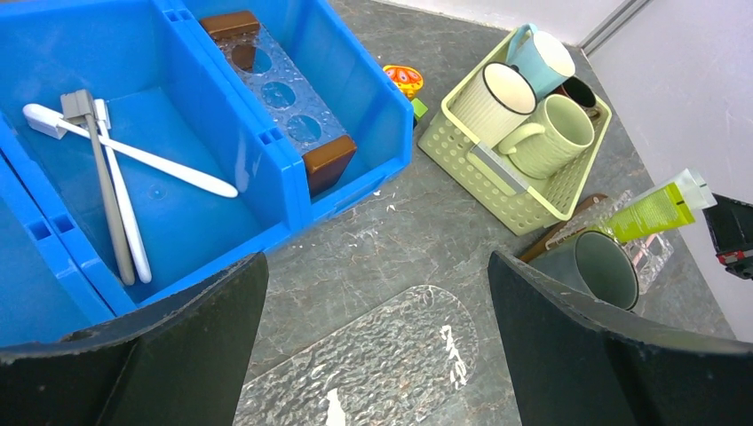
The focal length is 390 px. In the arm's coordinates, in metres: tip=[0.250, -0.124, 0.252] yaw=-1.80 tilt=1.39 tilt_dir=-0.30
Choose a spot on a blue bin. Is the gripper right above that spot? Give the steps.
Blue bin: at (53, 305)
Going straight down, the gripper lands at: (276, 351)
Error right in the image ≈ -0.174 m
Error up in the image ≈ 0.023 m
Image right, in the arm's axes = (cos(yaw), sin(yaw)) = (cos(-1.80), sin(-1.80)) = (-0.227, -0.974)
Image up, in the arm's axes = (-sin(yaw), cos(yaw)) = (0.974, -0.227)
Move = error right * image right + error up * image up = -0.174 * (-0.227, -0.974) + 0.023 * (0.974, -0.227) = (0.062, 0.164) m
Goal = tip + move = (0.250, -0.124) + (0.062, 0.164) = (0.312, 0.040) m
Distance to move = sqrt(0.062^2 + 0.164^2) = 0.175 m
Lined up (within 0.02 m)? 0.175 >= 0.02, so no
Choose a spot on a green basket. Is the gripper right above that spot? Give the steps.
Green basket: at (529, 201)
Going straight down, the gripper lands at: (276, 351)
Error right in the image ≈ 0.271 m
Error up in the image ≈ 0.179 m
Image right, in the arm's axes = (cos(yaw), sin(yaw)) = (cos(-1.80), sin(-1.80)) = (-0.227, -0.974)
Image up, in the arm's axes = (-sin(yaw), cos(yaw)) = (0.974, -0.227)
Move = error right * image right + error up * image up = 0.271 * (-0.227, -0.974) + 0.179 * (0.974, -0.227) = (0.113, -0.305) m
Goal = tip + move = (0.250, -0.124) + (0.113, -0.305) = (0.363, -0.429) m
Distance to move = sqrt(0.113^2 + (-0.305)^2) = 0.325 m
Lined up (within 0.02 m)? 0.325 >= 0.02, so no
